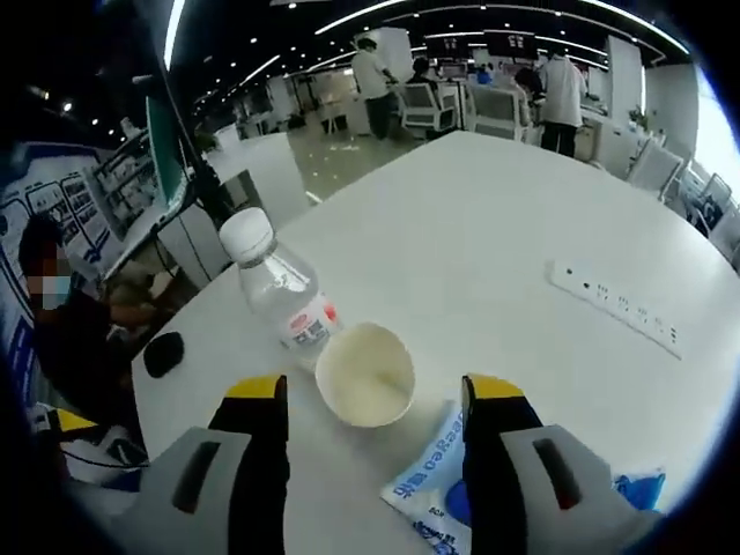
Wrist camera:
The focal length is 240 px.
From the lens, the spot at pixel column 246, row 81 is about 347.3 centimeters away.
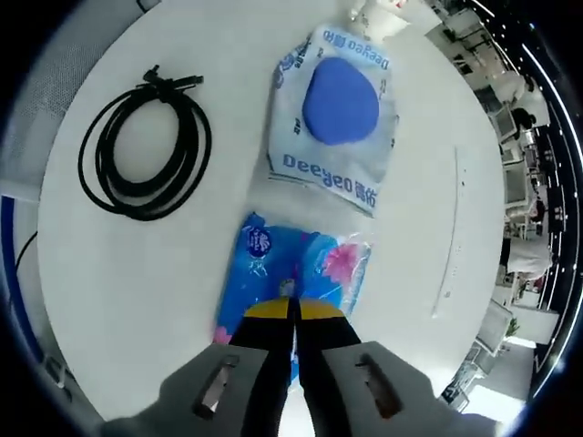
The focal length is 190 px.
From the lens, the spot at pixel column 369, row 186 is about 15.5 centimeters away.
